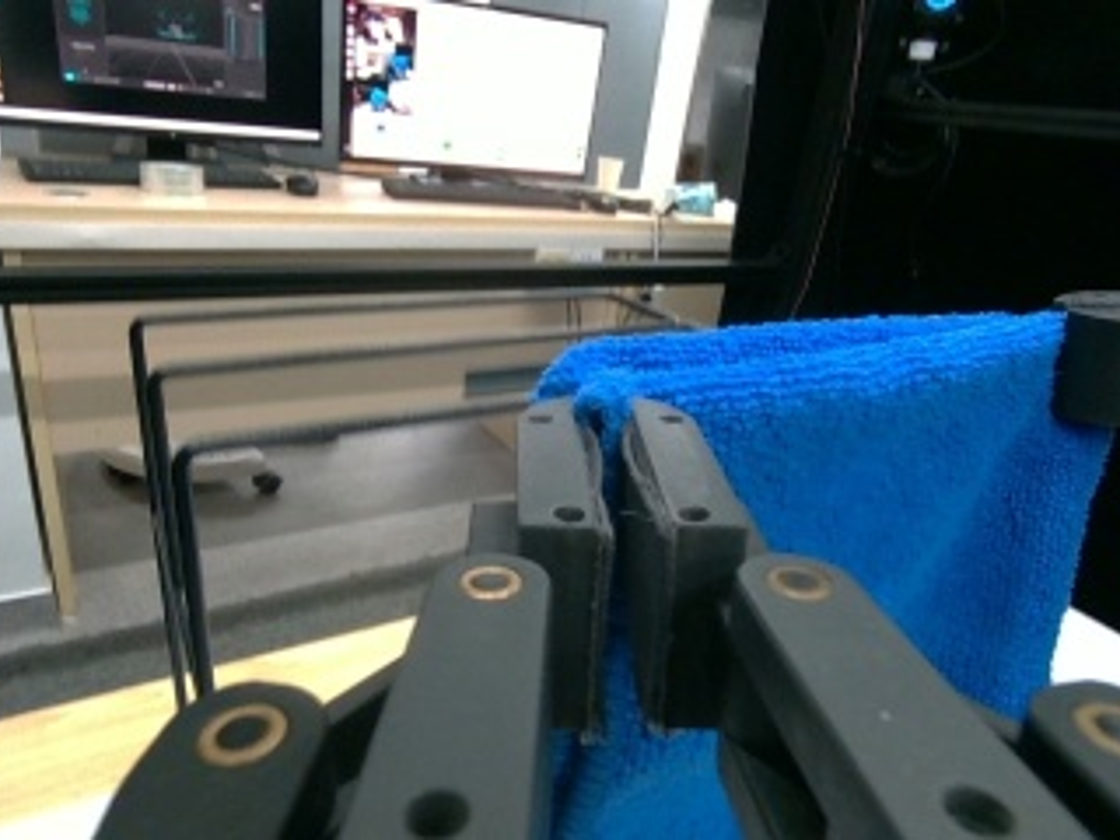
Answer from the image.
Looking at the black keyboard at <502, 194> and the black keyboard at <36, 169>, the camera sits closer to the black keyboard at <36, 169>.
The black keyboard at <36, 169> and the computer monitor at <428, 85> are 793 mm apart.
